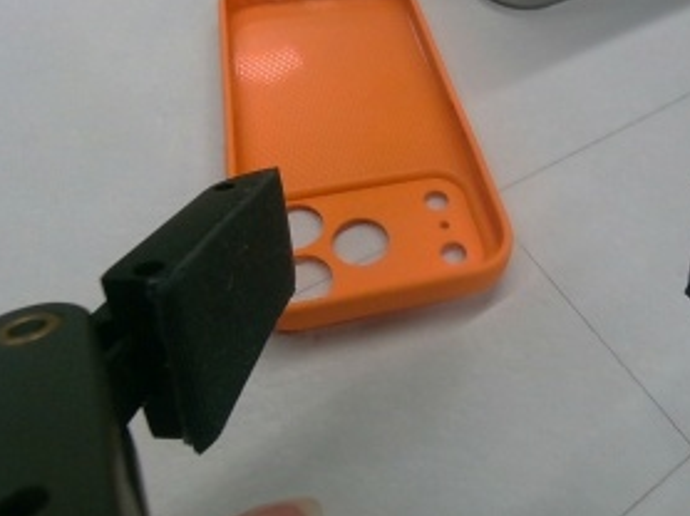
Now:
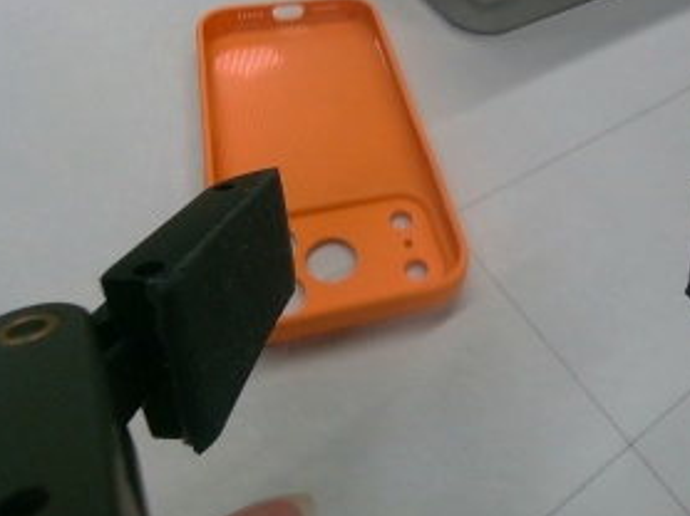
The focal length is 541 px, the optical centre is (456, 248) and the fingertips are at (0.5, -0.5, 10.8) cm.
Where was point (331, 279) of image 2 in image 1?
[360, 261]
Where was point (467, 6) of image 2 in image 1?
out of view
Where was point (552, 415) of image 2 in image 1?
[607, 416]
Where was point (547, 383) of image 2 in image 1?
[600, 380]
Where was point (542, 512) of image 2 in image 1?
out of view
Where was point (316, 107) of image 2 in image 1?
[344, 83]
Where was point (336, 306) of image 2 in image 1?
[365, 291]
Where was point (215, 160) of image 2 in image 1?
[236, 139]
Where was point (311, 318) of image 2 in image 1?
[338, 304]
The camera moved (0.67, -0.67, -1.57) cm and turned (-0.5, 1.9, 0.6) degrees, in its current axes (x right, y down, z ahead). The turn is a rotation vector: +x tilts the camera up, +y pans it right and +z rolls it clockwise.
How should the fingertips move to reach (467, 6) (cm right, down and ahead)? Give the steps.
Same point in image 1: out of view, so can't triangulate
Depth ≈ 23.8 cm
Right of the camera = (x - centre x) · depth / focal length = (467 - 456) · 23.8 / 541 = 0.5 cm
Down from the camera = (y - centre y) · depth / focal length = (6 - 248) · 23.8 / 541 = -10.6 cm
Offset = (right, down, depth) - fingertips = (0.5, -10.6, 23.8) - (0.5, -0.5, 10.8) = (0.0, -10.1, 13.0) cm
Between the fingers? no
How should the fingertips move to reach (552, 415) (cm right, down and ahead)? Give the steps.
Same point in image 1: (607, 416)
Lens distortion: small
With the camera's turn undone = (607, 416) rotated by (0.5, -1.9, -0.6) degrees = (589, 408)
Parallax in x = 589 - 552 = 37 px
Pixels from centre = 589 - 456 = 133 px
Depth = (focal length · move right - pixels from centre · move ahead) / parallax = (541 · 0.67 - 133 · (-1.57)) / 37 = (362.47 - (-208.81)) / 37 = 571.28 / 37 = 15.4 cm
Right of the camera = (x - centre x) · depth / focal length = (552 - 456) · 15.4 / 541 = 2.7 cm
Down from the camera = (y - centre y) · depth / focal length = (415 - 248) · 15.4 / 541 = 4.8 cm
Offset = (right, down, depth) - fingertips = (2.7, 4.8, 15.4) - (0.5, -0.5, 10.8) = (2.2, 5.3, 4.6) cm
Between the fingers? no
